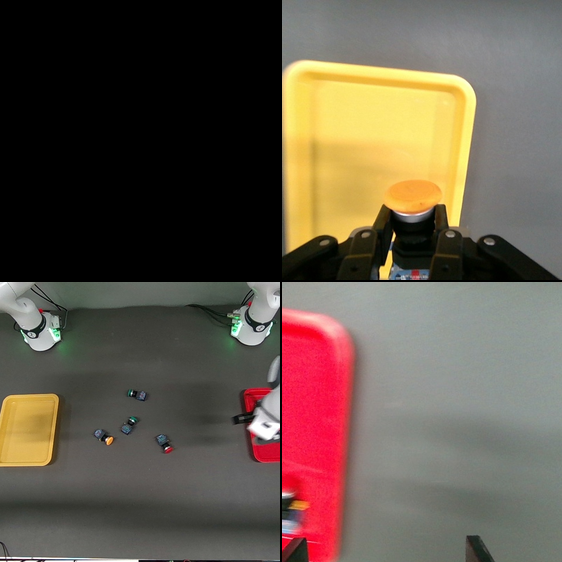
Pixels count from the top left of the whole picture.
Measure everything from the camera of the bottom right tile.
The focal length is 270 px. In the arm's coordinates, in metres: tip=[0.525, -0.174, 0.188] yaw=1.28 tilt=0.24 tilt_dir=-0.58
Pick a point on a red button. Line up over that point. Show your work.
Red button: pixel (285, 506)
Where the gripper would land: (407, 454)
Gap right in the image ≈ -0.163 m
Gap up in the image ≈ -0.066 m
Image right, in the arm's axes = (cos(yaw), sin(yaw)) = (cos(1.28), sin(1.28)) = (0.287, 0.958)
Image up, in the arm's axes = (-sin(yaw), cos(yaw)) = (-0.958, 0.287)
Move = gap right × image right + gap up × image up = -0.163 × (0.287, 0.958) + (-0.066) × (-0.958, 0.287) = (0.016, -0.175) m
Target = tip + move = (0.525, -0.174) + (0.016, -0.175) = (0.541, -0.349) m
Distance to move = √(0.016² + (-0.175)²) = 0.176 m
Lined up already (within 0.02 m)? 0.176 ≥ 0.02, so no
